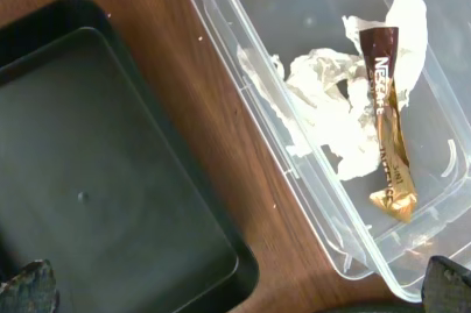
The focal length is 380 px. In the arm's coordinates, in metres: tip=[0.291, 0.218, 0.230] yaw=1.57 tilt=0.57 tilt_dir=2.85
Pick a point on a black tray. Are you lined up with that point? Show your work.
Black tray: at (30, 156)
Spot straight below the gripper: (193, 207)
Error right in the picture ≈ -0.134 m
Error up in the picture ≈ 0.041 m
Picture right, in the arm's axes = (cos(yaw), sin(yaw)) = (cos(1.57), sin(1.57)) = (0.001, 1.000)
Picture up, in the arm's axes = (-sin(yaw), cos(yaw)) = (-1.000, 0.001)
Move = error right · picture right + error up · picture up = -0.134 · (0.001, 1.000) + 0.041 · (-1.000, 0.001) = (-0.041, -0.134) m
Goal = tip + move = (0.291, 0.218) + (-0.041, -0.134) = (0.250, 0.084) m
Length of the move = √((-0.041)² + (-0.134)²) = 0.140 m
Lined up (within 0.02 m)? 0.140 ≥ 0.02, so no
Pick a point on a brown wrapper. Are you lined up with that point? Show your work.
Brown wrapper: at (396, 198)
Spot straight below the gripper: (193, 207)
Error right in the picture ≈ 0.179 m
Error up in the picture ≈ 0.009 m
Picture right, in the arm's axes = (cos(yaw), sin(yaw)) = (cos(1.57), sin(1.57)) = (0.001, 1.000)
Picture up, in the arm's axes = (-sin(yaw), cos(yaw)) = (-1.000, 0.001)
Move = error right · picture right + error up · picture up = 0.179 · (0.001, 1.000) + 0.009 · (-1.000, 0.001) = (-0.009, 0.179) m
Goal = tip + move = (0.291, 0.218) + (-0.009, 0.179) = (0.282, 0.397) m
Length of the move = √((-0.009)² + 0.179²) = 0.179 m
Lined up (within 0.02 m)? 0.179 ≥ 0.02, so no
